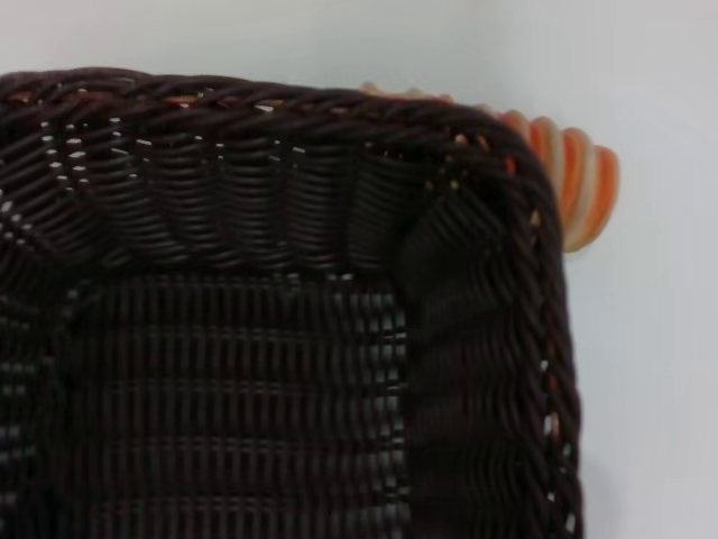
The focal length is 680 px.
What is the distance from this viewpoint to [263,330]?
0.334 meters

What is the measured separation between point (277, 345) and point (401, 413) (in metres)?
0.071

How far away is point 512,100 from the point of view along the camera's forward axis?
0.371 meters

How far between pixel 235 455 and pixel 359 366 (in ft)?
0.238

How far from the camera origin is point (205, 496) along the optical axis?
1.040 feet

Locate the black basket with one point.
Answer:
(470,291)

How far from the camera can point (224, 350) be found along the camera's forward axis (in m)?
0.329

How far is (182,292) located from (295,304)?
5.5cm

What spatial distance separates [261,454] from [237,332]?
0.059m

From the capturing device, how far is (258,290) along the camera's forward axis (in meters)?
0.337

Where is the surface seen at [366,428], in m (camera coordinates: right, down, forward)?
(0.000, 0.078, 0.336)

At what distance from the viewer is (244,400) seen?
326mm

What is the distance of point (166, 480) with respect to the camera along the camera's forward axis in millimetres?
315

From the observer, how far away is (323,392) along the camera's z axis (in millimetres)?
335

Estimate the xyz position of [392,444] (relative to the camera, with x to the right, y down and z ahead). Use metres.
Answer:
(0.013, 0.086, 0.337)

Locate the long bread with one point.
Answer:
(582, 185)
